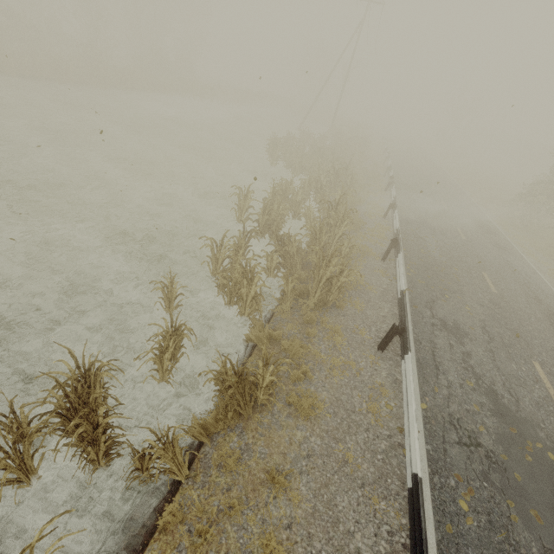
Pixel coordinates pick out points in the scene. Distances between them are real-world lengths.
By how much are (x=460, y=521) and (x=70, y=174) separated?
1626cm

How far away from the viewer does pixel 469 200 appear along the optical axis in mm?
23047

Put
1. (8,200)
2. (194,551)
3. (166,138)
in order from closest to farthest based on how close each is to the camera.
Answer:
(194,551)
(8,200)
(166,138)

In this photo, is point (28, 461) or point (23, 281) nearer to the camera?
point (28, 461)

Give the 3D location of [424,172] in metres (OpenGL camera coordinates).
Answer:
(14.77, 10.44, -27.72)

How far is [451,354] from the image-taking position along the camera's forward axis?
24.4 feet

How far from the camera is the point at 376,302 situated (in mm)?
8867

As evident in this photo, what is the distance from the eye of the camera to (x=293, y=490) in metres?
4.38

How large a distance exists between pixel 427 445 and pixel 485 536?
4.37ft

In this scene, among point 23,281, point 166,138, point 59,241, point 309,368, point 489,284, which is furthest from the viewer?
point 166,138

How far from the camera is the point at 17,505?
386cm

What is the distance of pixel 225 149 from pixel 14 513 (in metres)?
21.0

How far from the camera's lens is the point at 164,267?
8.62m

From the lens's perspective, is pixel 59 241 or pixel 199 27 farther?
pixel 199 27

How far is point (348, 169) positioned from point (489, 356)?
1283 centimetres

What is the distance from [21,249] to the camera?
305 inches

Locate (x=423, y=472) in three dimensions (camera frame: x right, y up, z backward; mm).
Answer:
(2599, -3457, -4906)

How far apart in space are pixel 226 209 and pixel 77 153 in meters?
8.13

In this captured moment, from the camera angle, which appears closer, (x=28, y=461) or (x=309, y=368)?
(x=28, y=461)

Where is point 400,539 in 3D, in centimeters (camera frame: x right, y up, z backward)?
(186, -395, -417)

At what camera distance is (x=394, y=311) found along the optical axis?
866 centimetres

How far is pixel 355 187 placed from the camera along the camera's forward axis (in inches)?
680
